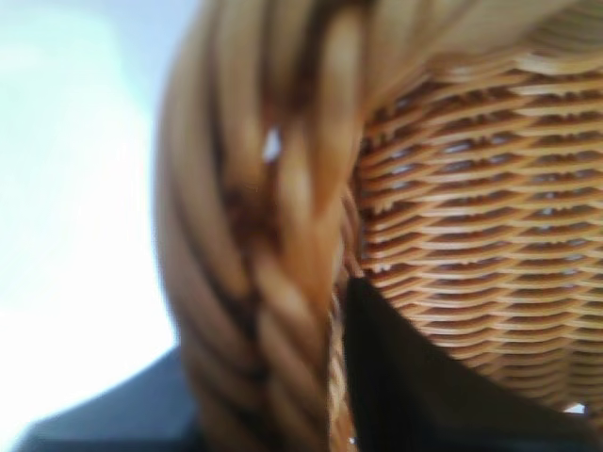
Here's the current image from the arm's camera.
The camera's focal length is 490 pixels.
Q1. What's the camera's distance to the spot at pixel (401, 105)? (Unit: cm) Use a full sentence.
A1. From the lens, the spot at pixel (401, 105) is about 12.0 centimetres away.

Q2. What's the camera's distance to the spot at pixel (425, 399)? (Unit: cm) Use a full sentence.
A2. From the lens, the spot at pixel (425, 399) is about 6.6 centimetres away.

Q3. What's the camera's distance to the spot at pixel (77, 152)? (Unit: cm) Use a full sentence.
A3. From the lens, the spot at pixel (77, 152) is about 12.7 centimetres away.

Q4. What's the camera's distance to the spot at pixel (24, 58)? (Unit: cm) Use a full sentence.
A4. From the lens, the spot at pixel (24, 58) is about 11.7 centimetres away.

